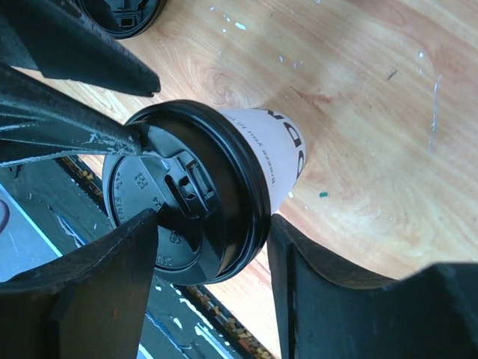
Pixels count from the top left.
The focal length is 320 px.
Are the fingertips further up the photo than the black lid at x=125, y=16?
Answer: no
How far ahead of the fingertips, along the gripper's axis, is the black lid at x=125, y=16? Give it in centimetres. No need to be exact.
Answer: about 18 cm
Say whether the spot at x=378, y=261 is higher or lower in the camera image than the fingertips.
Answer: lower
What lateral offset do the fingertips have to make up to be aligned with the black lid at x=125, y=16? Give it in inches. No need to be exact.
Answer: left by 3 in
